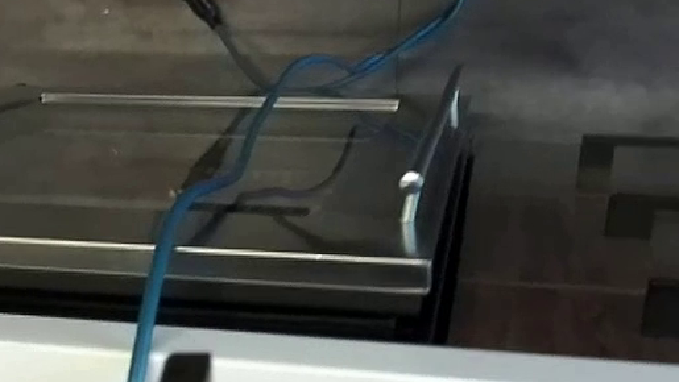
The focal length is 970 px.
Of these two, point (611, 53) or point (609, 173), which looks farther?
point (611, 53)

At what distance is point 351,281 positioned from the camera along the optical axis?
0.524 metres

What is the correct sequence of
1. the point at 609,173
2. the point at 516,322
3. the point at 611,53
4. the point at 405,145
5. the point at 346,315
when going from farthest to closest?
the point at 611,53
the point at 609,173
the point at 405,145
the point at 516,322
the point at 346,315

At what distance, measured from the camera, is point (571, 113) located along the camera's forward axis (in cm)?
131.0

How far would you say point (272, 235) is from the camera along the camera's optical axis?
559mm

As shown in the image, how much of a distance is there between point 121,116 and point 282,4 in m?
0.351

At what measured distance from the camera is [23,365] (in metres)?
0.503

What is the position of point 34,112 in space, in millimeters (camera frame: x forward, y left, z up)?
(1108, 350, 90)

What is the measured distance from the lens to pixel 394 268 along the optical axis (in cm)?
52.3

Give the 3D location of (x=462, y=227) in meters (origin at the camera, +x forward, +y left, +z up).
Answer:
(0.836, -0.104, -0.032)

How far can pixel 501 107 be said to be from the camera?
1.322 m

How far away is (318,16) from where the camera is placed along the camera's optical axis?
1.334 meters

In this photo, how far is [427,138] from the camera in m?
0.710

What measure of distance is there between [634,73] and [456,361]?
35.34 inches

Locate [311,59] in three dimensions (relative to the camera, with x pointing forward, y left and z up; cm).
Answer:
(132.3, 3.9, 17.4)

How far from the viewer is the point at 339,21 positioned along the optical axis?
4.369 ft

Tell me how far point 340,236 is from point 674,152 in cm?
72.7

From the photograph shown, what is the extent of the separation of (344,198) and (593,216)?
314mm

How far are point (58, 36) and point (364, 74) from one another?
0.447 metres

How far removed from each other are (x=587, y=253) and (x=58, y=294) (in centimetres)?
41.8

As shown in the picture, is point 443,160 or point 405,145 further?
point 405,145

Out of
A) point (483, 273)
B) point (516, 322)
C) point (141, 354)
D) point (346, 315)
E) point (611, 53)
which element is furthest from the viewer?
point (611, 53)
